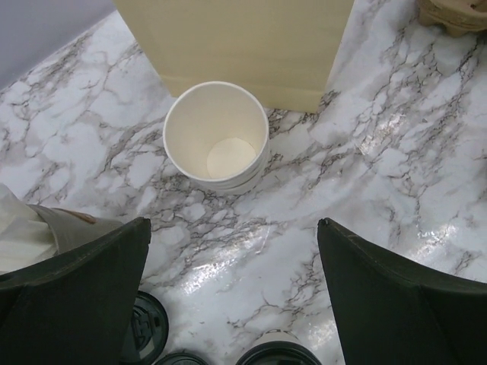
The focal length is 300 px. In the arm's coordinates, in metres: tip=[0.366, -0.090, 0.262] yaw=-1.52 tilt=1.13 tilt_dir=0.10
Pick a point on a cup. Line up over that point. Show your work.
Cup: pixel (215, 137)
Where the gripper would land: (258, 247)
Error right in the image ~ -0.044 m
Error up in the image ~ 0.119 m
Image right, in the arm's axes = (cos(yaw), sin(yaw)) = (cos(-1.52), sin(-1.52)) = (0.051, -0.999)
Image up, in the arm's axes = (-sin(yaw), cos(yaw)) = (0.999, 0.051)
Move = error right * image right + error up * image up = -0.044 * (0.051, -0.999) + 0.119 * (0.999, 0.051) = (0.117, 0.050) m
New position = tip + move = (0.366, -0.090) + (0.117, 0.050) = (0.483, -0.040) m
Length of the move = sqrt(0.117**2 + 0.050**2) = 0.127 m
Lined up to begin with (within 0.02 m)? 0.127 >= 0.02, so no
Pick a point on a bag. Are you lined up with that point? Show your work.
Bag: pixel (272, 47)
Where the gripper would land: (258, 247)
Error right in the image ~ 0.024 m
Error up in the image ~ 0.188 m
Image right, in the arm's axes = (cos(yaw), sin(yaw)) = (cos(-1.52), sin(-1.52)) = (0.051, -0.999)
Image up, in the arm's axes = (-sin(yaw), cos(yaw)) = (0.999, 0.051)
Move = error right * image right + error up * image up = 0.024 * (0.051, -0.999) + 0.188 * (0.999, 0.051) = (0.189, -0.014) m
New position = tip + move = (0.366, -0.090) + (0.189, -0.014) = (0.555, -0.104) m
Length of the move = sqrt(0.189**2 + (-0.014)**2) = 0.190 m
Lined up (within 0.02 m)? 0.190 >= 0.02, so no
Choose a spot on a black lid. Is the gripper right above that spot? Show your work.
Black lid: pixel (148, 331)
Where the gripper would land: (258, 247)
Error right in the image ~ -0.134 m
Error up in the image ~ -0.099 m
Image right, in the arm's axes = (cos(yaw), sin(yaw)) = (cos(-1.52), sin(-1.52)) = (0.051, -0.999)
Image up, in the arm's axes = (-sin(yaw), cos(yaw)) = (0.999, 0.051)
Move = error right * image right + error up * image up = -0.134 * (0.051, -0.999) + (-0.099) * (0.999, 0.051) = (-0.106, 0.129) m
New position = tip + move = (0.366, -0.090) + (-0.106, 0.129) = (0.260, 0.039) m
Length of the move = sqrt((-0.106)**2 + 0.129**2) = 0.167 m
Lined up (within 0.02 m)? 0.167 >= 0.02, so no
